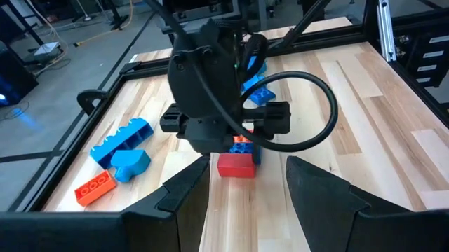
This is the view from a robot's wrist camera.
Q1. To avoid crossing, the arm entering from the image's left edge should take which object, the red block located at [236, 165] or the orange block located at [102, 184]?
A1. The orange block

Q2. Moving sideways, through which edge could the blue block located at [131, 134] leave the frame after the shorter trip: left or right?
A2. Left

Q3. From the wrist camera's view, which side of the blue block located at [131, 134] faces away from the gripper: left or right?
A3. Left

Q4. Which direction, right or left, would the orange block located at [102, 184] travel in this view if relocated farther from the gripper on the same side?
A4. Left

